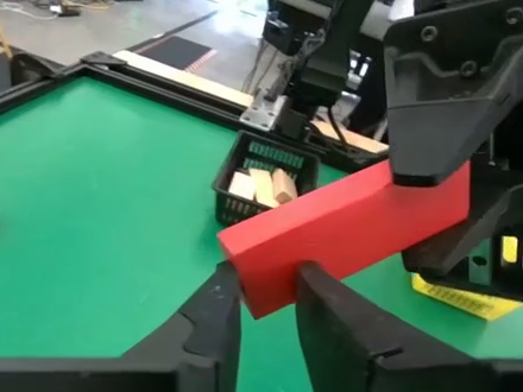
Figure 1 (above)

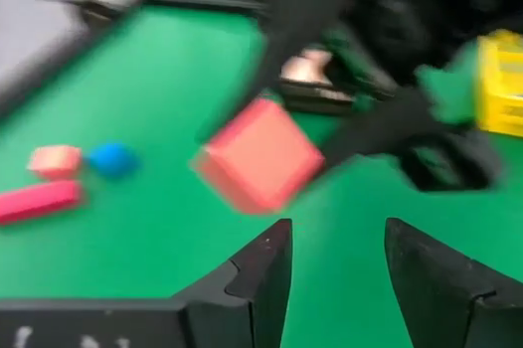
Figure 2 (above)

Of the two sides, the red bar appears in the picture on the left.
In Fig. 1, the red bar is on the right.
